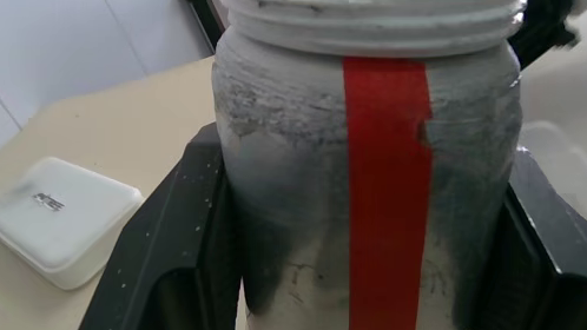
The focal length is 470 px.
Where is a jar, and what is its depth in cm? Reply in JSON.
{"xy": [364, 76], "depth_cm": 5.6}
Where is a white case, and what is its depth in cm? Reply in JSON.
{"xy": [60, 217], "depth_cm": 38.2}
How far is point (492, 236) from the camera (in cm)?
6.8
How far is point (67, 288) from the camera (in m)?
0.329
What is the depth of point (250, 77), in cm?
6.1
